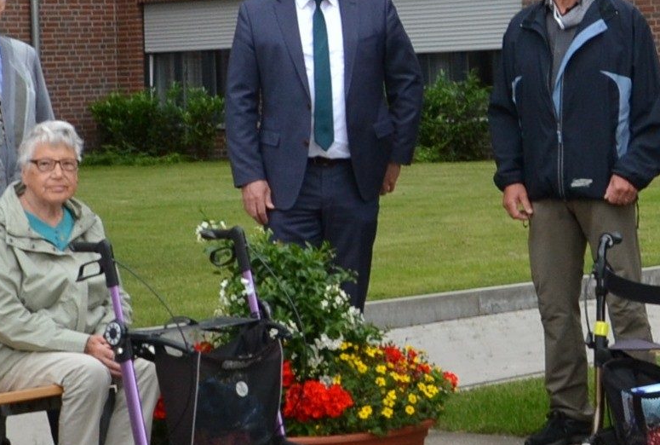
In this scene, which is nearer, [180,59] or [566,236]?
[566,236]

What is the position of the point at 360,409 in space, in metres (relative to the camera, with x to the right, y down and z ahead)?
(0.11, 0.66, 6.93)

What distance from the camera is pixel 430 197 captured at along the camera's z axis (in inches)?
760

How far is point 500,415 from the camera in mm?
8565

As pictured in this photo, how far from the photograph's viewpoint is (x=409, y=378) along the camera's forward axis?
279 inches

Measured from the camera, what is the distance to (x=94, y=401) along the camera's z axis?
6.57 metres

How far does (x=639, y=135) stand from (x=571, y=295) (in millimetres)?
707

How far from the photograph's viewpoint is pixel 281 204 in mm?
7667

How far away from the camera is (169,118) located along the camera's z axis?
2934cm

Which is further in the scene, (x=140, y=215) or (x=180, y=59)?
(x=180, y=59)

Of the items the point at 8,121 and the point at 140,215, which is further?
the point at 140,215

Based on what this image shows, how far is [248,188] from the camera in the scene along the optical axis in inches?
302

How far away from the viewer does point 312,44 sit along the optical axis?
7.75 metres

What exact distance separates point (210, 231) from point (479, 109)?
19.7 meters

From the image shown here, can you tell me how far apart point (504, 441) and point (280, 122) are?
1643mm

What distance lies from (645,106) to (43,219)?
2442 millimetres

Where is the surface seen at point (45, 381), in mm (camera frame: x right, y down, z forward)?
(-958, 535, 6676)

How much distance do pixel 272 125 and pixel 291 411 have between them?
1300 millimetres

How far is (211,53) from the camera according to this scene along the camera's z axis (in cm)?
3032

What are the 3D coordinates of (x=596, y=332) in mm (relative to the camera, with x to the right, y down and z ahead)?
(871, 358, 6389)

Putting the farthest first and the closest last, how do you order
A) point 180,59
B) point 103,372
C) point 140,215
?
1. point 180,59
2. point 140,215
3. point 103,372

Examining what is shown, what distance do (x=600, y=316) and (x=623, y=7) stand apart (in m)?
1.85

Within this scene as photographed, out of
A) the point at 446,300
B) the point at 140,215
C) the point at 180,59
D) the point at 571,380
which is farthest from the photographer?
the point at 180,59
